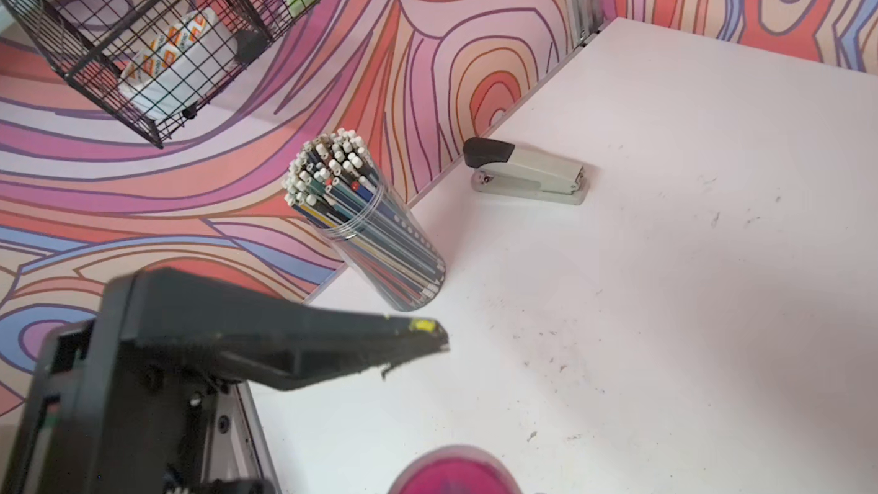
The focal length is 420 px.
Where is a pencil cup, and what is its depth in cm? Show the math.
Location: (382, 244)
Endpoints: (362, 274), (417, 224)
Span in pixels = sqrt((417 - 362)^2 + (274 - 224)^2) = 74 px
True span: about 7.5 cm
Depth = focal length * true span / span in pixels = 420 * 7.5 / 74 = 42.6 cm
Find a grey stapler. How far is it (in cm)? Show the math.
Location: (514, 169)
Endpoints: (465, 162), (585, 180)
Span in pixels = sqrt((585 - 465)^2 + (180 - 162)^2) = 121 px
True span: about 14.4 cm
Depth = focal length * true span / span in pixels = 420 * 14.4 / 121 = 50.0 cm
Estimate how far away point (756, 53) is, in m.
0.480
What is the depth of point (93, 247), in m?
0.462
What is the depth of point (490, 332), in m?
0.435
